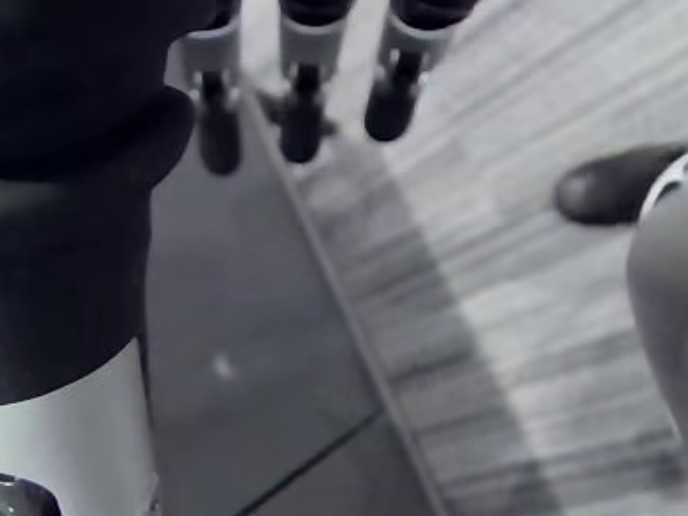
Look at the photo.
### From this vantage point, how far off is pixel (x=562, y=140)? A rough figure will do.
roughly 57 cm

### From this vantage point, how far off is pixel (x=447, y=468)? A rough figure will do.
roughly 68 cm

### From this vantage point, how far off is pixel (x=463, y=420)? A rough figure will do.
roughly 66 cm

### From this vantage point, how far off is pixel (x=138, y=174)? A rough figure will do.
roughly 6 cm

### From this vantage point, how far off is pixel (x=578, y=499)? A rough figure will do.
roughly 62 cm

